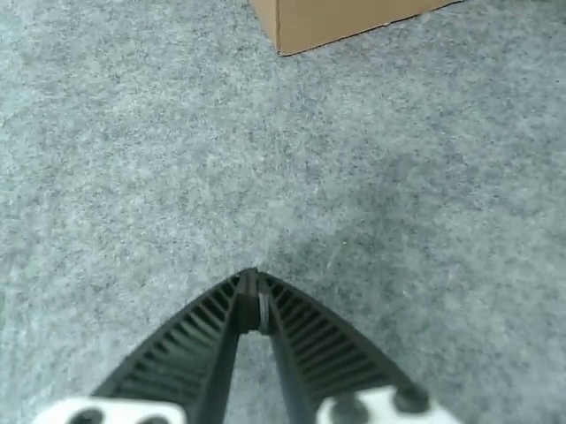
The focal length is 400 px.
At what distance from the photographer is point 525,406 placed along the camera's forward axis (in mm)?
152

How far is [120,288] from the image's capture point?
0.564 ft

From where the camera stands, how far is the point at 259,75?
220 mm

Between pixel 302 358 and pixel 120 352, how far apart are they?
101 millimetres

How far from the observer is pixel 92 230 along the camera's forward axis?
0.183m

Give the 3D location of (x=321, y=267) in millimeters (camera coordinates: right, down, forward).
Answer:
(17, 24, 175)

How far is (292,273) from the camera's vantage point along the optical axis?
17.4 centimetres

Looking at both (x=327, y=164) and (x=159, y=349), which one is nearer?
(x=159, y=349)

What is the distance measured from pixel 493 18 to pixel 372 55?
79mm

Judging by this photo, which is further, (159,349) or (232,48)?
(232,48)

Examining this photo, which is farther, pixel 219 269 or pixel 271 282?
pixel 219 269

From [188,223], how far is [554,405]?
16.6cm

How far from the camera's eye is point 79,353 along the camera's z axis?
161 millimetres

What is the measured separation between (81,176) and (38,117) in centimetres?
4.6

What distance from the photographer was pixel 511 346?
0.161 meters

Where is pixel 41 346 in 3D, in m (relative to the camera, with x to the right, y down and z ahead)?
(-0.097, 0.055, 0.162)

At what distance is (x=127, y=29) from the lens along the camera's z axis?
9.27 inches

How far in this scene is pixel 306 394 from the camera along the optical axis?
8.0cm

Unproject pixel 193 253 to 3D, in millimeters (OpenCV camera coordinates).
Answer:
(-39, 18, 178)

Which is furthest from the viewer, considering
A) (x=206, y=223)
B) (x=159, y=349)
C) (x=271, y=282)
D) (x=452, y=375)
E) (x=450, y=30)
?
(x=450, y=30)

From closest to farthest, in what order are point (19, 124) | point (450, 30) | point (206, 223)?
point (206, 223)
point (19, 124)
point (450, 30)

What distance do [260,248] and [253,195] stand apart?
2.7cm

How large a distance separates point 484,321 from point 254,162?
4.85 inches
